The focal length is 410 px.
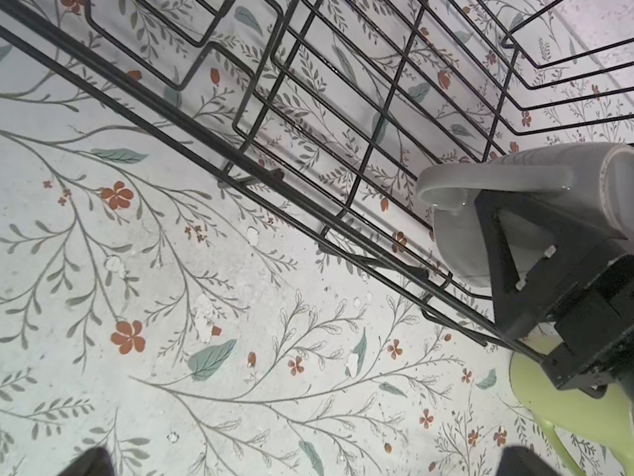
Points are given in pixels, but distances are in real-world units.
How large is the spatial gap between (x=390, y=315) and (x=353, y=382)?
2.25 inches

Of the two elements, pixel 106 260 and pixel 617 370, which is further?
pixel 106 260

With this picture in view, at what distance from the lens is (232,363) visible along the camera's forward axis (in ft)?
0.858

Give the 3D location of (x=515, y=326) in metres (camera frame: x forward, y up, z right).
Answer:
(0.201, -0.040, 0.096)

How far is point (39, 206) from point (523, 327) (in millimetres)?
255

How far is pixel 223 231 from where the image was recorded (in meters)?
0.264

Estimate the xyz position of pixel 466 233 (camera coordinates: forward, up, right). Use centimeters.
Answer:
(26.7, 0.3, 9.6)

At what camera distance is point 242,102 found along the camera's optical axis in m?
0.276

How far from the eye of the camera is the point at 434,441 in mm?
338

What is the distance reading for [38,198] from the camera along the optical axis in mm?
217

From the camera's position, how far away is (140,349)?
9.29 inches

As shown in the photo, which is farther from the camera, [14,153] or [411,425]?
[411,425]

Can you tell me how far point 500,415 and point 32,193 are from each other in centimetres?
39.8

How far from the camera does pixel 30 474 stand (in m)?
0.208

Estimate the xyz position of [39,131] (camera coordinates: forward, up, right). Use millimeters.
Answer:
(219, 54, -150)

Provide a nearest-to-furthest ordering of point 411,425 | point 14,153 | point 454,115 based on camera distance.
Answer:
1. point 14,153
2. point 411,425
3. point 454,115

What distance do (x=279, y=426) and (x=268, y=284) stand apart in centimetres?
8.9

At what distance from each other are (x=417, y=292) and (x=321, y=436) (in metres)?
0.130

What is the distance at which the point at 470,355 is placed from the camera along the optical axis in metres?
0.365

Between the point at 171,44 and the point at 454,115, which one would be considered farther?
the point at 454,115

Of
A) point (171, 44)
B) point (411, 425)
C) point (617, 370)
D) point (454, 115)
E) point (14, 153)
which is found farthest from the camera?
point (454, 115)

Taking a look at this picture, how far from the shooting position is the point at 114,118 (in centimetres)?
23.8

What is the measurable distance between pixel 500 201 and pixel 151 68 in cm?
20.9
